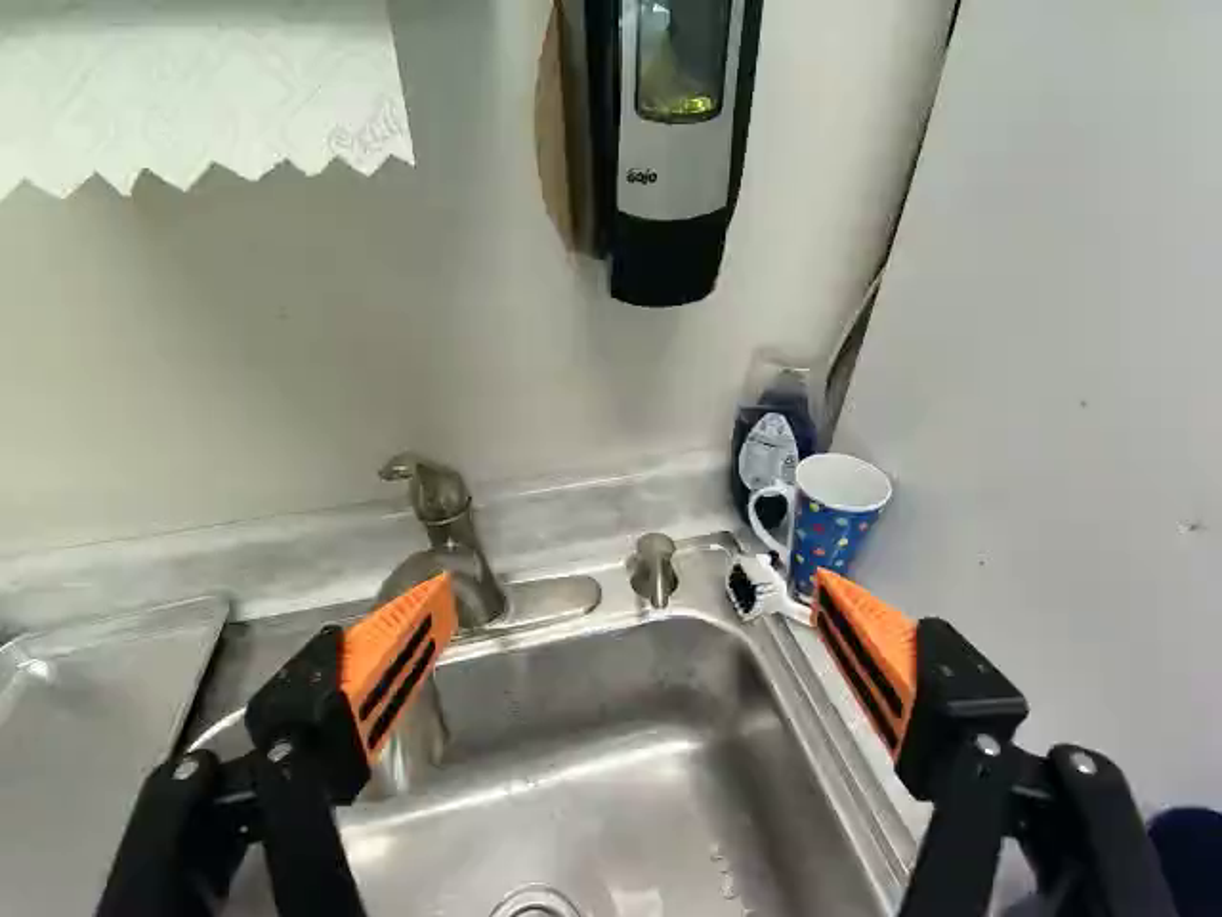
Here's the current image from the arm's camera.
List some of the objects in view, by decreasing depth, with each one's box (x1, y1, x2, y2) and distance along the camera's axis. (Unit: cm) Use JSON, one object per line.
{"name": "stainless steel sink", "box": [340, 546, 901, 917], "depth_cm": 56.0}
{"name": "metal faucet", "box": [628, 533, 678, 609], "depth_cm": 50.2}
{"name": "dish soap bottle", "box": [729, 353, 817, 529], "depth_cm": 46.9}
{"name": "white scrub brush", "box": [726, 554, 813, 627], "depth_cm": 46.0}
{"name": "blue patterned mug", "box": [747, 453, 892, 602], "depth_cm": 43.4}
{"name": "metal faucet", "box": [378, 451, 508, 629], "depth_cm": 38.1}
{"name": "soap dispenser", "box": [584, 0, 762, 308], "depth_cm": 26.8}

